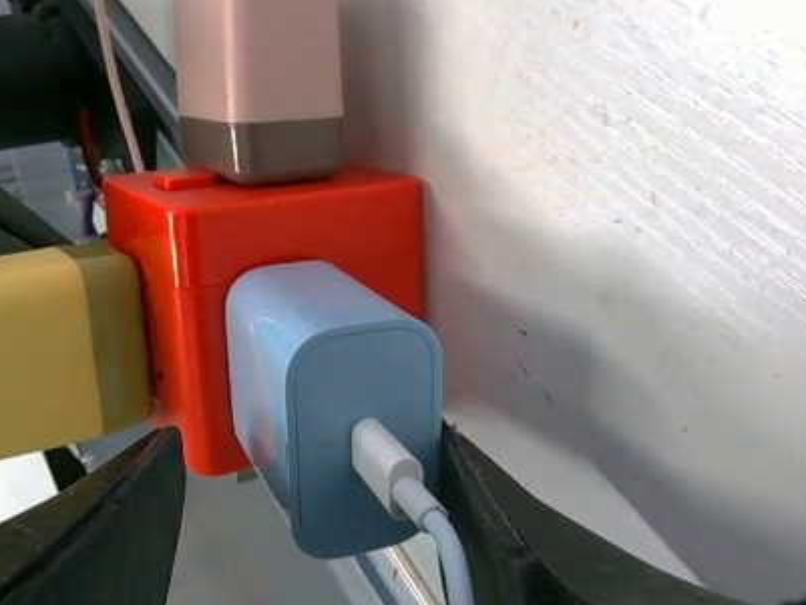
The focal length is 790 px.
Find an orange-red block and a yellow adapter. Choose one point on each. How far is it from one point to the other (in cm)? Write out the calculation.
Orange-red block: at (193, 230), depth: about 15.2 cm
Yellow adapter: at (33, 350), depth: about 16.6 cm
Offset in the image plane: about 4.3 cm
Depth offset = 16.6 - 15.2 = 1.4 cm
Straight-line distance = sqrt(offset in the image plane^2 + depth offset^2) = sqrt(4.3^2 + 1.4^2) = 4.5 cm
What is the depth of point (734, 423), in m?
0.121
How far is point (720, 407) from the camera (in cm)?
12.3
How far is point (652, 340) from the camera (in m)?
0.132
